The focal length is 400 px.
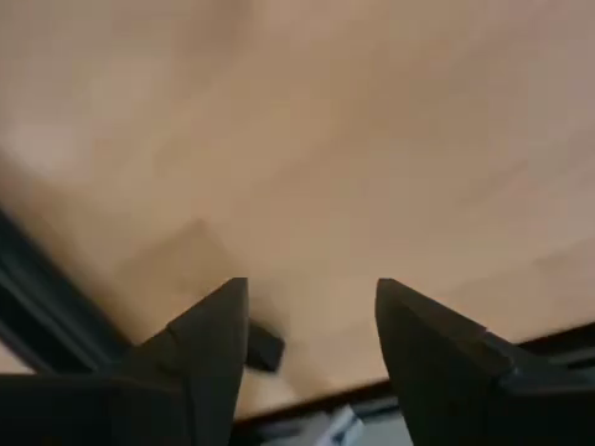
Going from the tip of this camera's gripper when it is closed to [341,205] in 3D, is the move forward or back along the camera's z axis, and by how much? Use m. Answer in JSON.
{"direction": "forward", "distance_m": 0.079}

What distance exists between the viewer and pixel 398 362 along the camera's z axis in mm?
91

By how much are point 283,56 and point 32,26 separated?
0.377ft

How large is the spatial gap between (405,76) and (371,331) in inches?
5.26

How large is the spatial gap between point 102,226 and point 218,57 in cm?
11.8

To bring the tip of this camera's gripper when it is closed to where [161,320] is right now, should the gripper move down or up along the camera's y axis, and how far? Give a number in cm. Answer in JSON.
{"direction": "down", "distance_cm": 4.1}

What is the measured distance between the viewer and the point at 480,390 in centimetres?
6.2

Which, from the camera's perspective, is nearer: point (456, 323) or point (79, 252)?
point (456, 323)

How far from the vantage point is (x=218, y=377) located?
7.2cm

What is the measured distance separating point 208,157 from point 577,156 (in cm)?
15.3

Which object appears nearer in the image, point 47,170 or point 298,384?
point 47,170

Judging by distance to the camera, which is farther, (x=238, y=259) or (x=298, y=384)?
(x=298, y=384)

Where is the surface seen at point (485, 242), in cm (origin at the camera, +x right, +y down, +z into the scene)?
(8.4, 0.9, 18.6)

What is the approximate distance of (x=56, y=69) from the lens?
0.180m

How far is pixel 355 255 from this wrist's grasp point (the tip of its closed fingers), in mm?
94

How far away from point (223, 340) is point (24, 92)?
186 mm

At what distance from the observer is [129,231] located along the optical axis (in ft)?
0.714

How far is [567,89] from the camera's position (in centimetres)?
15.1

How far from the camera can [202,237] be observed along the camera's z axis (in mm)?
211

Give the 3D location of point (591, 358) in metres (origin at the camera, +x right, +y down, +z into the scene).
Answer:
(0.144, 0.067, 0.203)

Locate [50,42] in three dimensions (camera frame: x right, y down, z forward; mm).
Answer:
(-112, -81, 174)

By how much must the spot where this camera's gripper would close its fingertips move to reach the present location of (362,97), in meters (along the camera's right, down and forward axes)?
(0.022, -0.071, 0.054)

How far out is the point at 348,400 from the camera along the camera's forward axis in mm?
253

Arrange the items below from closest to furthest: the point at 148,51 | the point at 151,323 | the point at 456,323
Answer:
the point at 456,323 → the point at 148,51 → the point at 151,323

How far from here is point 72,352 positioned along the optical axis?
25.2 cm

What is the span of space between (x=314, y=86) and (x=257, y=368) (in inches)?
6.06

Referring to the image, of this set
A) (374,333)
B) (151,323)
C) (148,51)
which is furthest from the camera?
(151,323)
